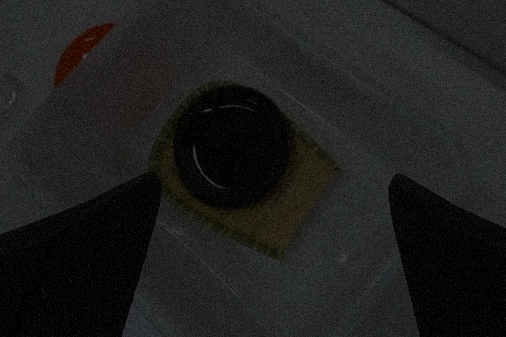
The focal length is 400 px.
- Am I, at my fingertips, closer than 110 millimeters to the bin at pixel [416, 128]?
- No
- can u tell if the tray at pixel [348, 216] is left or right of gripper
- Right
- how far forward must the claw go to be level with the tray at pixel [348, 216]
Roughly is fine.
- 145 millimeters
